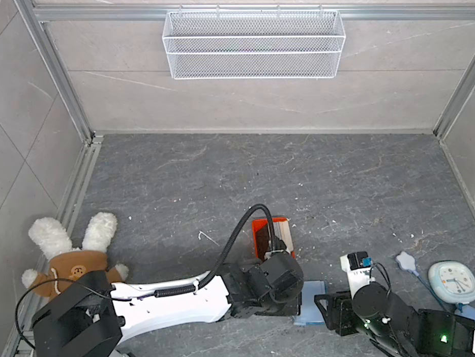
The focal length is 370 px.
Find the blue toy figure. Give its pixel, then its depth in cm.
(406, 262), 93.1 cm
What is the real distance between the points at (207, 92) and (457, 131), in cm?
83.1
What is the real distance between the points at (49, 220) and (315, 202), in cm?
69.1
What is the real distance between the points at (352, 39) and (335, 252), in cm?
57.5
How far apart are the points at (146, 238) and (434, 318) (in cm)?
69.6
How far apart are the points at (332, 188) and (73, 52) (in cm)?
83.6
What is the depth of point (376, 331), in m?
0.59
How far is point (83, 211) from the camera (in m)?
1.04
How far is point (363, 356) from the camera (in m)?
0.80
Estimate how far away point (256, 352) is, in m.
0.81
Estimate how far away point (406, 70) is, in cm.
108.4
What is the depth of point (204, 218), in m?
1.03
